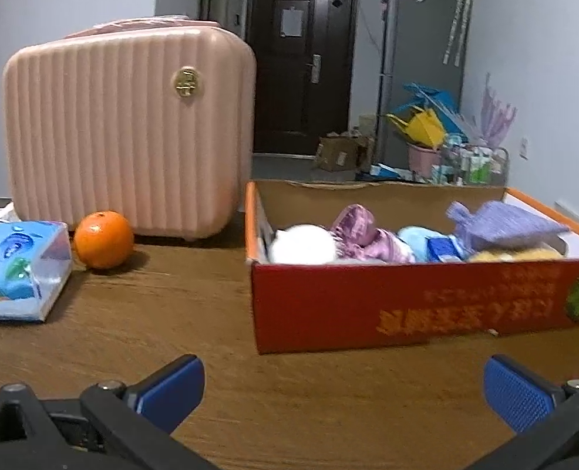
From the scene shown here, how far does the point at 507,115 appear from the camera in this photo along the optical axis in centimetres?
188.0

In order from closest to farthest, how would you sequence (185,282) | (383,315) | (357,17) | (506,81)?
(383,315)
(185,282)
(506,81)
(357,17)

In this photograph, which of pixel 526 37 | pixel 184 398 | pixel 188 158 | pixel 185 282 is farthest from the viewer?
pixel 526 37

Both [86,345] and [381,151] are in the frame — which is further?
[381,151]

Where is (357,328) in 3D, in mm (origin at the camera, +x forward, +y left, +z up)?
(301, -47, -66)

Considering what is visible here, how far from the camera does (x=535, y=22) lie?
1.511m

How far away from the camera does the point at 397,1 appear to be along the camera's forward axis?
2.574 metres

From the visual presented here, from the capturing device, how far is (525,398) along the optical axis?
0.100m

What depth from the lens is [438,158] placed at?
7.650 ft

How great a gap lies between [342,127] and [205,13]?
194.9 cm

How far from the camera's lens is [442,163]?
2.184 metres

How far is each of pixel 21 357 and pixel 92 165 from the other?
0.240 metres

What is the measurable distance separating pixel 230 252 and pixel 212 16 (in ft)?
12.525

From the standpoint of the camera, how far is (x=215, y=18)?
3.658 metres

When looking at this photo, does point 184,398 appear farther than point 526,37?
No

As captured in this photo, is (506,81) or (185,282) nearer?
(185,282)

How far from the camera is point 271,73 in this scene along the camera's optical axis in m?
4.504

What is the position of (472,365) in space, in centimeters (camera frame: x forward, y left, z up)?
(28.8, -13.1, -9.5)

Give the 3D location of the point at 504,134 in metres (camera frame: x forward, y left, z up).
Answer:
(1.916, -1.029, 0.501)

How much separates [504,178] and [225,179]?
5.842 feet

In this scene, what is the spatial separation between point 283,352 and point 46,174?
0.362m

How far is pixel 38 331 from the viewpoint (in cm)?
31.4

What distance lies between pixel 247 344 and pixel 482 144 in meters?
2.134
